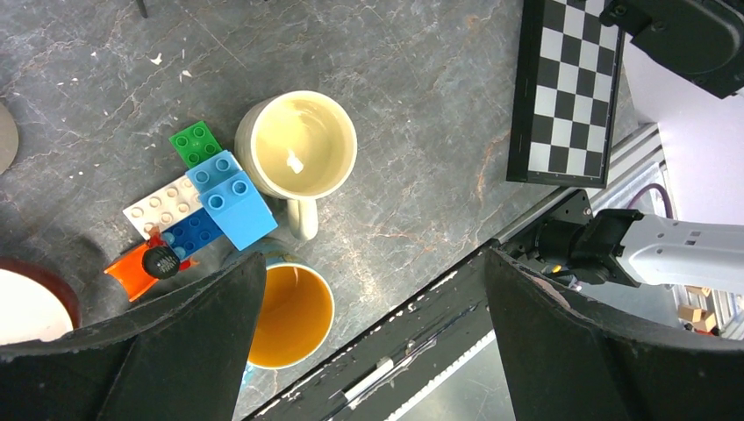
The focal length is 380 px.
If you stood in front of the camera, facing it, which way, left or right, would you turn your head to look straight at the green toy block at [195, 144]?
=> right
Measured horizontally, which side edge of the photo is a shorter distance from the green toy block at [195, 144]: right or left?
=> left
